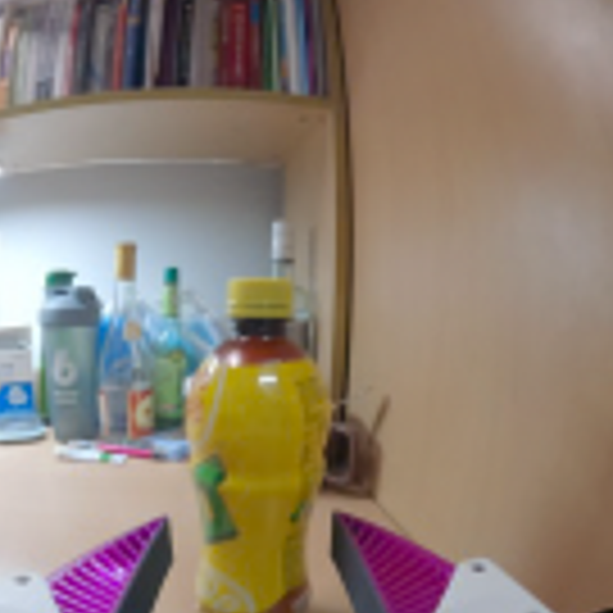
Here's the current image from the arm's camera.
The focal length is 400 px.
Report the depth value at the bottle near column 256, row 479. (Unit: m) 0.155 metres.
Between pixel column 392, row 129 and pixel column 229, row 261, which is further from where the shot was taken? Pixel column 229, row 261.
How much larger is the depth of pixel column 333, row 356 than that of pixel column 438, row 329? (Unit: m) 0.175 metres.
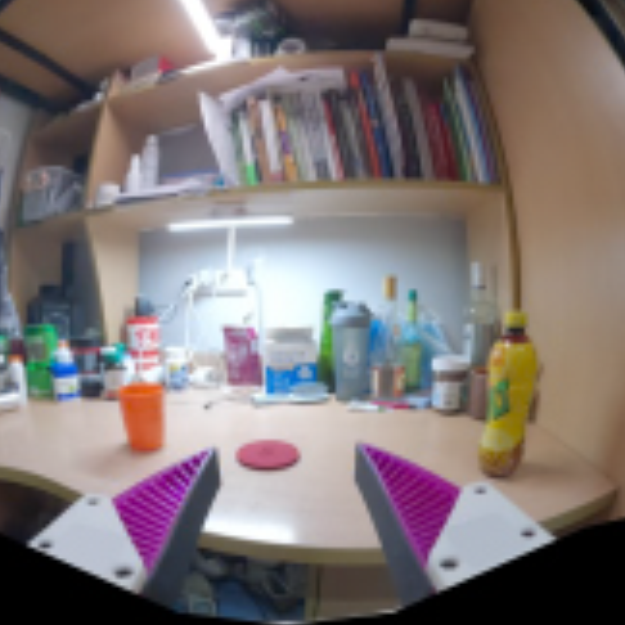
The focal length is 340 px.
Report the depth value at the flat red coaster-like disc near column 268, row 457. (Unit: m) 0.440 metres.
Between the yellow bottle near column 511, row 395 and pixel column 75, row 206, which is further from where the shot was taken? Pixel column 75, row 206.
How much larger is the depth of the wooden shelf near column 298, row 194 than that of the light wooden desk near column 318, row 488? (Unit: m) 0.318 metres.
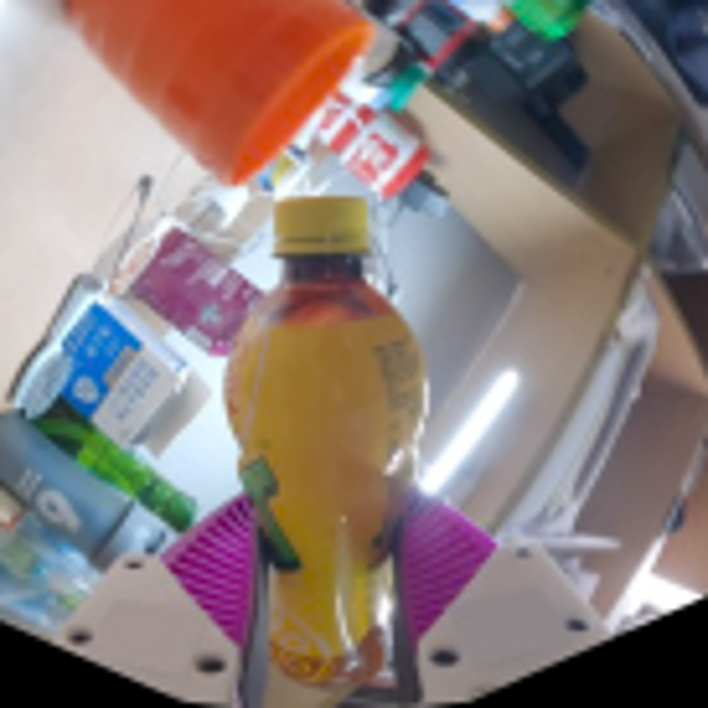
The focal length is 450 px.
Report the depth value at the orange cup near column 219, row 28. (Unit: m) 0.092 metres.
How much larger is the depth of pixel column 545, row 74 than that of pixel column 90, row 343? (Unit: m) 0.126 metres.
